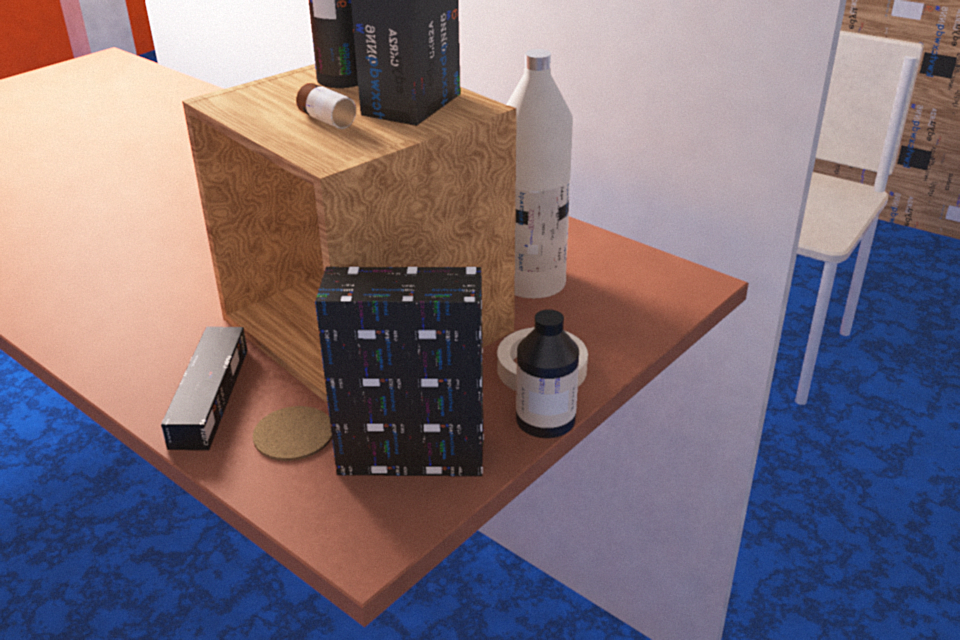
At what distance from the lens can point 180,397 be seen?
3.450 feet

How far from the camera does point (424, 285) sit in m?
0.90

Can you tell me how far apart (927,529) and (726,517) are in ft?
2.62

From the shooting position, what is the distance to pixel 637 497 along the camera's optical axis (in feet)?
5.91

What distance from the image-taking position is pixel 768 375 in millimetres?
1483

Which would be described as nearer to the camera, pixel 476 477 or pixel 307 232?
pixel 476 477

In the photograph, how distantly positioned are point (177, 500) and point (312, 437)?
139.6 centimetres

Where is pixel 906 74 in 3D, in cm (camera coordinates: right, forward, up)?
(104.7, 239.7, 60.3)

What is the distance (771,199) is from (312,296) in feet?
2.10

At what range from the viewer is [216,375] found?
1.08 m

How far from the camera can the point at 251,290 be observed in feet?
4.06

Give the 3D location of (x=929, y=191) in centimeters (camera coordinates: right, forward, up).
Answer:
(150.7, 327.4, 43.1)

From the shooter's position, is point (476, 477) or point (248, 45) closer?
point (476, 477)

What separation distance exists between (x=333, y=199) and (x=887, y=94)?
1972 millimetres

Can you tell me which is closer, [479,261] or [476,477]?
[476,477]

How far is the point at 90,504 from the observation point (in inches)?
90.20

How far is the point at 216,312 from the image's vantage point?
1256 millimetres
